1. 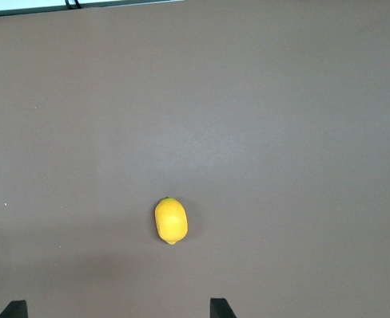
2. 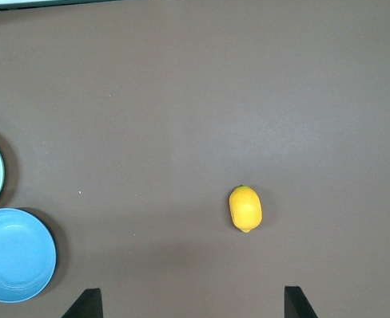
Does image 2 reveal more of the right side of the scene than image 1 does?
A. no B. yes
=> A.
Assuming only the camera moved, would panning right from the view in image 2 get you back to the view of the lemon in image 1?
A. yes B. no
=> A.
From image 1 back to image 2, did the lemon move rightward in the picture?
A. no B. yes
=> B.
